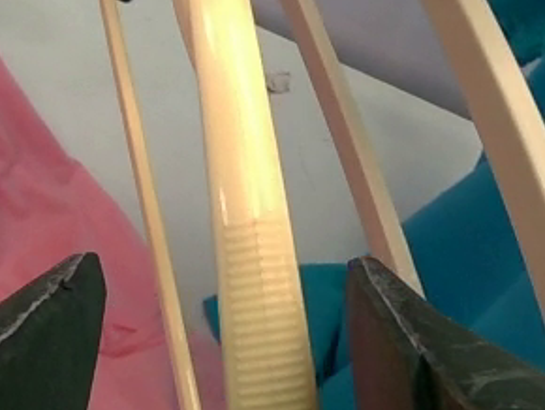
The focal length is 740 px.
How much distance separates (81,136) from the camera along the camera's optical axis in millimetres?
585

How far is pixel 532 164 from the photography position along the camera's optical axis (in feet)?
0.44

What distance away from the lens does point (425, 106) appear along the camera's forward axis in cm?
64.3

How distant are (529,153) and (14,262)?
0.45 metres

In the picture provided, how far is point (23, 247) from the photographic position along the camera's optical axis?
0.52 m

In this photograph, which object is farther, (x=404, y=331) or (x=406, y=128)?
(x=406, y=128)

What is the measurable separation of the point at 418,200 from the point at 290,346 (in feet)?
1.63

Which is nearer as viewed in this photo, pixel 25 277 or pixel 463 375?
pixel 463 375

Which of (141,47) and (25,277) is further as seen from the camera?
(141,47)

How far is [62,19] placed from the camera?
640 mm

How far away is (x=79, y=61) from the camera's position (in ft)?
2.04

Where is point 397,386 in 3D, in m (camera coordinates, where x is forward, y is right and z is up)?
(0.098, 0.016, -0.024)

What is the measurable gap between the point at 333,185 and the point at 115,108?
189mm

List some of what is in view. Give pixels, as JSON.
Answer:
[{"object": "hanger", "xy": [203, 68]}]

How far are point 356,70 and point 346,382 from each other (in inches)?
11.85

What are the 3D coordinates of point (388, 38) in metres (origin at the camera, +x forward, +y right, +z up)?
(0.621, 0.097, 0.140)

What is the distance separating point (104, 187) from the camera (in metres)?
0.57

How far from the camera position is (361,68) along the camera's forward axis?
0.66 m
